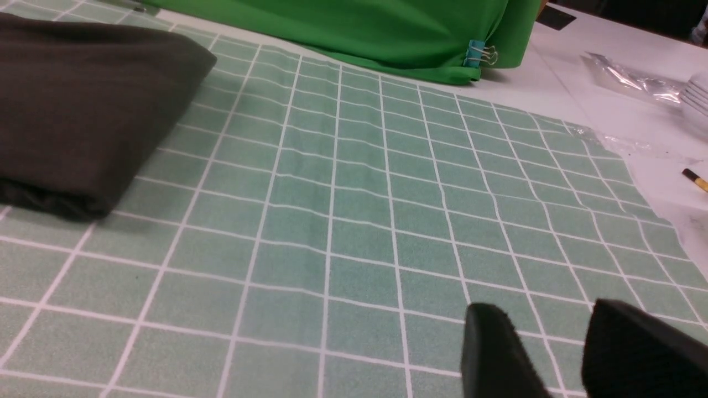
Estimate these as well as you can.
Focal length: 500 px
**What's the camera depth reading for the plastic bag near column 636, row 82?
a: 1723 millimetres
b: 825 millimetres**
b

**What's the camera depth reading for the point at column 682, row 151?
a: 103 millimetres
b: 189 millimetres
c: 346 millimetres
d: 632 millimetres**
d

**What's the camera depth reading for the point at column 653, row 309?
a: 369 millimetres
b: 660 millimetres**
a

**What's the camera depth reading for the point at column 61, row 38?
a: 416 millimetres
b: 616 millimetres**
a

**What's the camera depth reading for the point at column 85, row 43?
a: 415 millimetres
b: 608 millimetres
c: 891 millimetres**
a

**What's the camera depth reading for the point at column 3, row 90?
a: 348 millimetres
b: 231 millimetres
c: 154 millimetres
d: 524 millimetres**
a

**What distance separates the point at column 283, row 249 from the camera?
a: 324 millimetres
b: 493 millimetres**
a

**Report the depth value at the point at column 180, row 155.
a: 229 millimetres
b: 373 millimetres**
b

